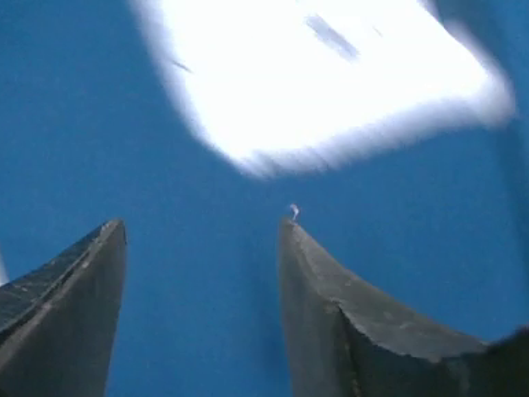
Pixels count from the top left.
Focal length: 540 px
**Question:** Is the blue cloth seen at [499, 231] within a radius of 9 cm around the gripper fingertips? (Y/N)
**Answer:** N

